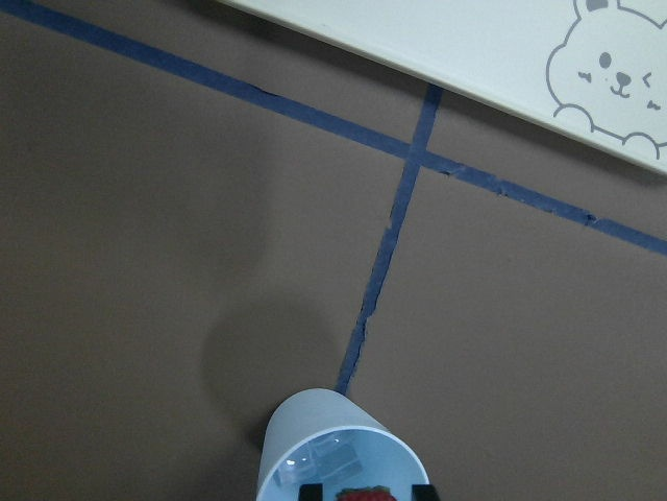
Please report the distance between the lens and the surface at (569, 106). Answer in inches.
12.1 inches from the camera.
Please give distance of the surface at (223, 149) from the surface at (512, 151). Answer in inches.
The distance is about 6.9 inches.
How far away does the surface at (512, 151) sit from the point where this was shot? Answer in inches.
11.9 inches.
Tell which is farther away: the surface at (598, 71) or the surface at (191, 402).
That would be the surface at (598, 71).
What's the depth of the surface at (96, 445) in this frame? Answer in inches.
I'd estimate 10.2 inches.
